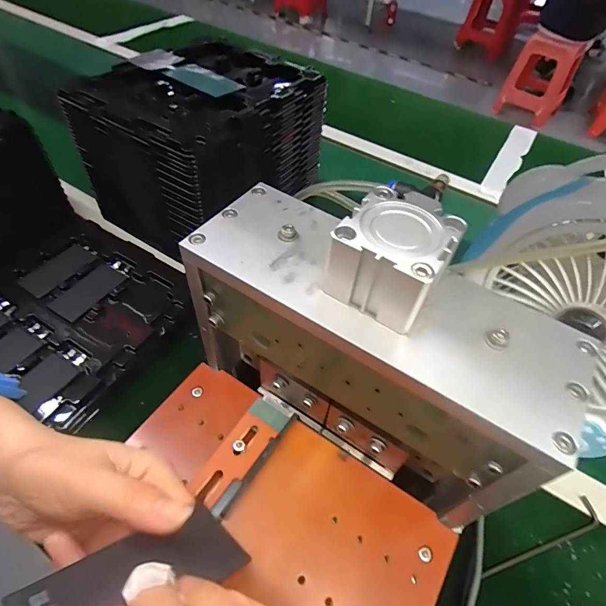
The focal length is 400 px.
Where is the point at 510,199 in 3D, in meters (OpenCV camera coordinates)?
(0.201, -0.101, 0.383)

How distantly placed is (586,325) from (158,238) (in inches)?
19.92

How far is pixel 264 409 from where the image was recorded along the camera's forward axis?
304 millimetres

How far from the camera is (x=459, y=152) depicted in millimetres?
959

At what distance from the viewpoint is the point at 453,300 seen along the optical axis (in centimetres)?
21.7

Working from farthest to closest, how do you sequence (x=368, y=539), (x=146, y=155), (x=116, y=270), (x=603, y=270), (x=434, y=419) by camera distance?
(x=116, y=270)
(x=146, y=155)
(x=603, y=270)
(x=368, y=539)
(x=434, y=419)

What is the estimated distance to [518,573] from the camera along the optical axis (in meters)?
0.35

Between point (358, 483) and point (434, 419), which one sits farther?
point (358, 483)

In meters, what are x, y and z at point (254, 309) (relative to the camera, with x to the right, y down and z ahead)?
(-0.029, 0.004, 0.242)

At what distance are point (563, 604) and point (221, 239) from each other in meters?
0.41

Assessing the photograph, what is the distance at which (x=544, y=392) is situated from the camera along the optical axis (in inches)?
7.38

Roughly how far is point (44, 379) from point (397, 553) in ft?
1.22

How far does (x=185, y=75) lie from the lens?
1.778 ft

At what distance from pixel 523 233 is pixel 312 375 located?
25.1cm

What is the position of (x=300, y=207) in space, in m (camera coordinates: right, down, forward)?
(-0.002, -0.063, 0.262)

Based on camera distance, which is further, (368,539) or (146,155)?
(146,155)

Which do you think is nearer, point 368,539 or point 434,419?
point 434,419

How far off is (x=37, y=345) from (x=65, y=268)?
0.11m

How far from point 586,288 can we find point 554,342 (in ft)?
0.57

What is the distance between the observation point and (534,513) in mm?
377

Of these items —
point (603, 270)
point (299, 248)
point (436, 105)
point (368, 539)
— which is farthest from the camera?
point (436, 105)

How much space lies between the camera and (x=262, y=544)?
256 mm

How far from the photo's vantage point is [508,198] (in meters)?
0.38
